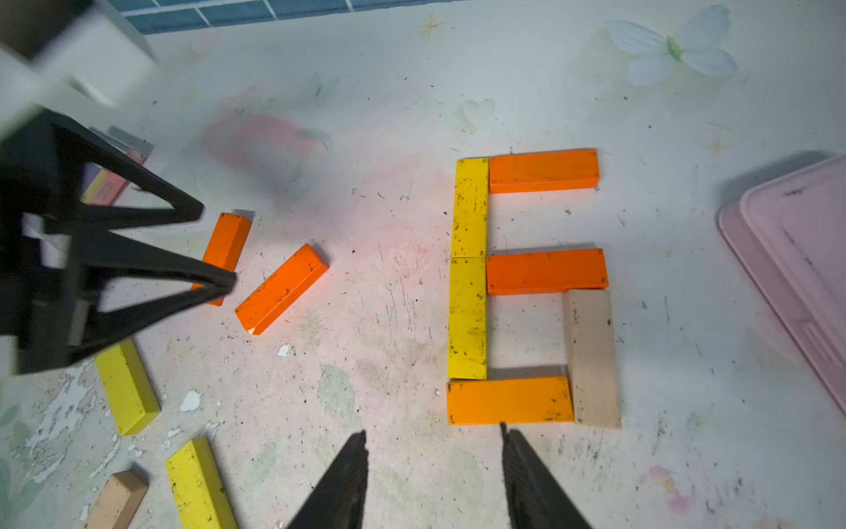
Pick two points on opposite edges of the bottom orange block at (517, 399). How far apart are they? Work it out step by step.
Real size ≈ 8.7 cm
Edges: (447, 402), (571, 398)
Size in pixels = sqrt((571 - 447)^2 + (402 - 398)^2) = 124 px
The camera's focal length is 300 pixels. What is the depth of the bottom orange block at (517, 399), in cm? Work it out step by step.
Depth = focal length * real size / size in pixels = 300 * 8.7 / 124 = 21.0 cm
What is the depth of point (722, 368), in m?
0.21
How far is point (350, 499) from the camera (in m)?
0.08
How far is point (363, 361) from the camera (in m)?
0.26
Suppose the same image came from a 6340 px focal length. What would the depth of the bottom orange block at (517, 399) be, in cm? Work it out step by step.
Depth = focal length * real size / size in pixels = 6340 * 8.7 / 124 = 444.8 cm
